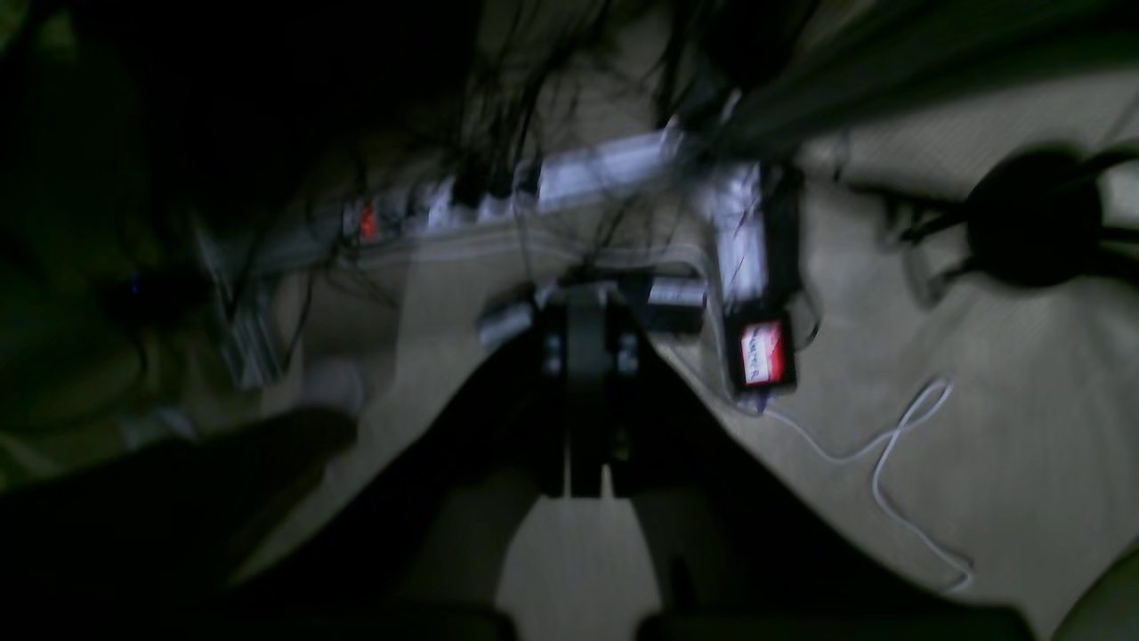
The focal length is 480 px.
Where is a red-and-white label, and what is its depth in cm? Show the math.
Pixel: (761, 341)
Opposite edges: (760, 323), (764, 383)
Size in pixels = √((764 - 760)² + (383 - 323)²) = 60 px
Real size ≈ 8.6 cm
Distance from the camera = focal length · real size / size in pixels = 480 · 8.6 / 60 = 68.8 cm
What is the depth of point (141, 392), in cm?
76.3
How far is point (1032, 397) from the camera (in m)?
0.761
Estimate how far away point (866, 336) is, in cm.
76.7
